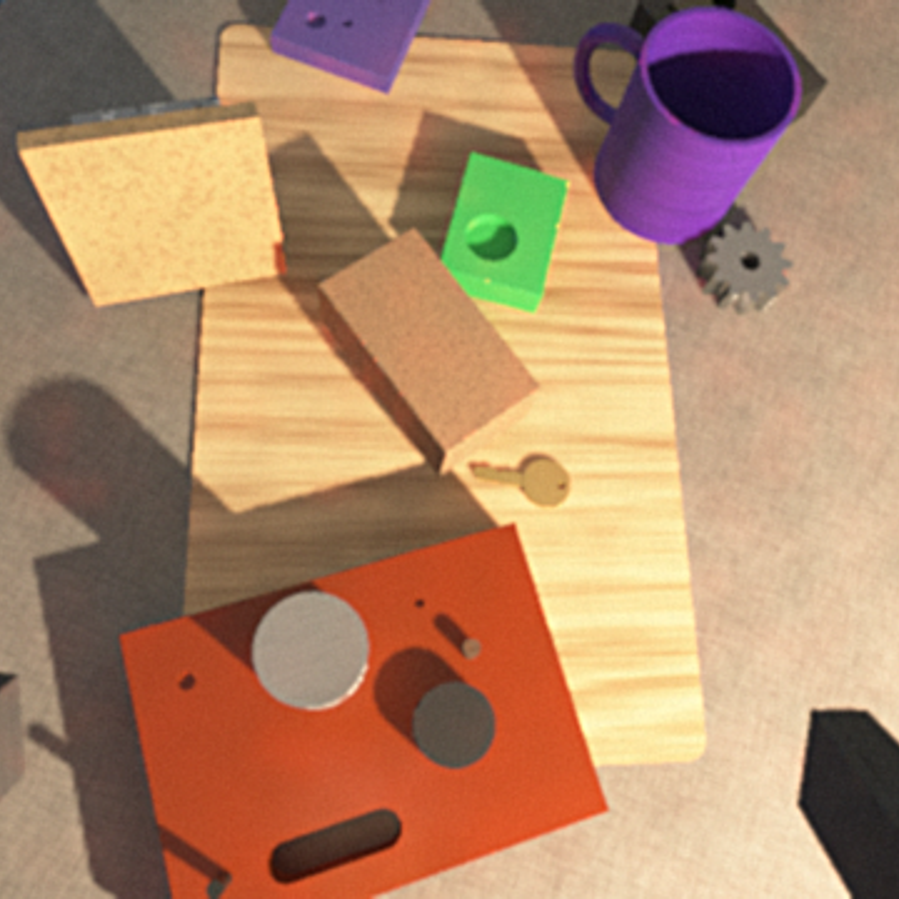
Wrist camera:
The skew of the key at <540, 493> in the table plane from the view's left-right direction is 0 deg.
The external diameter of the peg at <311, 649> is 46 mm.
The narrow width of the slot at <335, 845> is 17 mm.
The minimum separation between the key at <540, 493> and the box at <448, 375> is 7 mm.
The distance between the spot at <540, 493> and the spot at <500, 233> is 149 mm.
